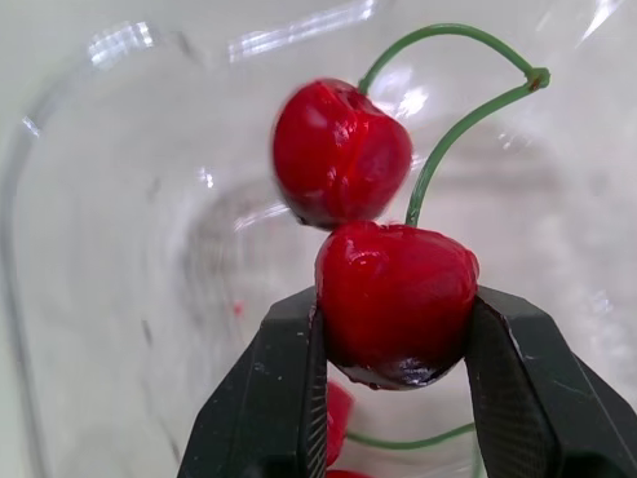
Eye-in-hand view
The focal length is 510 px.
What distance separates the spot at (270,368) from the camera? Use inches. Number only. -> 2.7
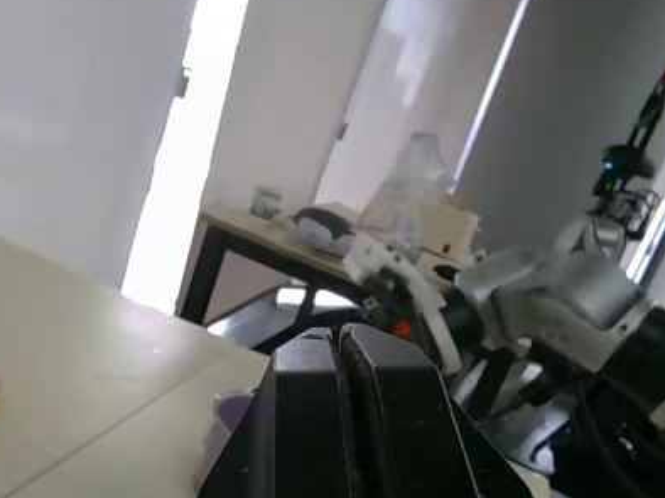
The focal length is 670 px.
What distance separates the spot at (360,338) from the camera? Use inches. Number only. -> 3.3
